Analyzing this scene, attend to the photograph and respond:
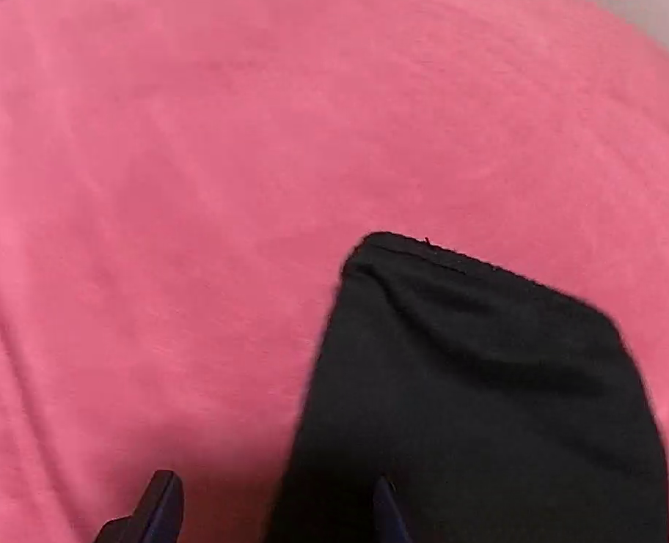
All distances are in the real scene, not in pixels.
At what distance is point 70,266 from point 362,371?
0.131m

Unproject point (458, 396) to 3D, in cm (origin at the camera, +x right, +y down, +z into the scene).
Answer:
(4.5, 4.2, 15.1)

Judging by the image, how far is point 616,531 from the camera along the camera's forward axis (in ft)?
0.411

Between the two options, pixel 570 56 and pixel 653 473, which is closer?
pixel 653 473

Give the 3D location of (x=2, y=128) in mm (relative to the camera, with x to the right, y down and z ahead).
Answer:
(-222, -114, 240)

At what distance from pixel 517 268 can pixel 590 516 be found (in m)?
0.111

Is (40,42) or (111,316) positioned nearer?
(111,316)

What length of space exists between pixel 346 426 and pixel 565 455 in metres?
0.086

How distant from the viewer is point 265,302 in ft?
0.555

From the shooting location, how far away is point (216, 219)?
193mm

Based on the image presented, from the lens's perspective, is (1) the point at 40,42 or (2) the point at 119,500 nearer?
(2) the point at 119,500

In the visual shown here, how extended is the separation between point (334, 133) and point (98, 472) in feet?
0.658

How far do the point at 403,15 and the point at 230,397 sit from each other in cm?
40.2

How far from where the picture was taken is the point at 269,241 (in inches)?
7.41

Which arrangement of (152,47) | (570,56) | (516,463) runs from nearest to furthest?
(516,463)
(152,47)
(570,56)

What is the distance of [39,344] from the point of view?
5.79 inches

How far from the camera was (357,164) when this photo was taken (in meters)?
0.227

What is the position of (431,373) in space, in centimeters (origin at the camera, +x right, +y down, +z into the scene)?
(3.5, 3.5, 15.5)

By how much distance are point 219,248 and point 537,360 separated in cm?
13.5

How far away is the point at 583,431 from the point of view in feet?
0.486

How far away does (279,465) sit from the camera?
0.433ft

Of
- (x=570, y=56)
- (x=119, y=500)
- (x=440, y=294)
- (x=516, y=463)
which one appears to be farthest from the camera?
(x=570, y=56)

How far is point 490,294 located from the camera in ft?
0.580
